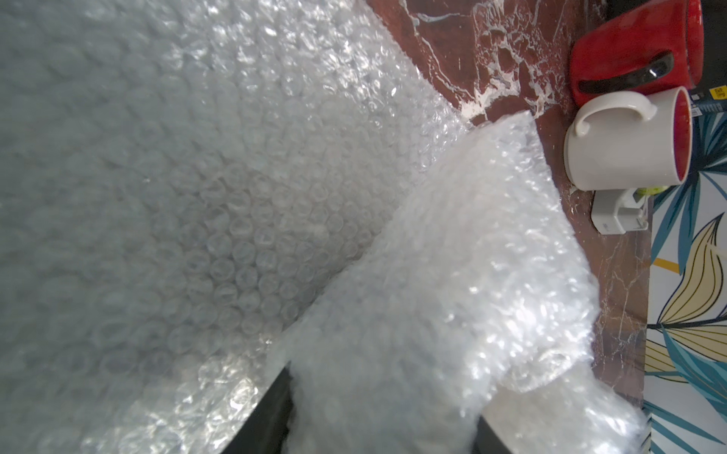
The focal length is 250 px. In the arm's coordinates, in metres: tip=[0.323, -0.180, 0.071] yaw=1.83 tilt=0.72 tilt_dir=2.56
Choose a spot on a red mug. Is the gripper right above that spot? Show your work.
Red mug: pixel (629, 59)
Spot straight below the gripper: (310, 323)
Error right in the picture ≈ 0.295 m
Error up in the picture ≈ 0.196 m
Picture right, in the arm's axes = (cos(yaw), sin(yaw)) = (cos(1.83), sin(1.83)) = (-0.256, 0.967)
Picture up, in the arm's axes = (-sin(yaw), cos(yaw)) = (-0.967, -0.256)
Move = error right × picture right + error up × picture up = 0.295 × (-0.256, 0.967) + 0.196 × (-0.967, -0.256) = (-0.265, 0.235) m
Target = tip + move = (0.323, -0.180) + (-0.265, 0.235) = (0.058, 0.055) m
Distance to move = √((-0.265)² + 0.235²) = 0.354 m
Lined up (within 0.02 m)? 0.354 ≥ 0.02, so no
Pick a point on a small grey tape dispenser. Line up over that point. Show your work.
Small grey tape dispenser: pixel (617, 212)
Spot straight below the gripper: (310, 323)
Error right in the picture ≈ 0.392 m
Error up in the picture ≈ 0.062 m
Picture right, in the arm's axes = (cos(yaw), sin(yaw)) = (cos(1.83), sin(1.83)) = (-0.256, 0.967)
Picture up, in the arm's axes = (-sin(yaw), cos(yaw)) = (-0.967, -0.256)
Move = error right × picture right + error up × picture up = 0.392 × (-0.256, 0.967) + 0.062 × (-0.967, -0.256) = (-0.160, 0.363) m
Target = tip + move = (0.323, -0.180) + (-0.160, 0.363) = (0.163, 0.183) m
Distance to move = √((-0.160)² + 0.363²) = 0.397 m
Lined up before the move (within 0.02 m)? 0.397 ≥ 0.02, so no
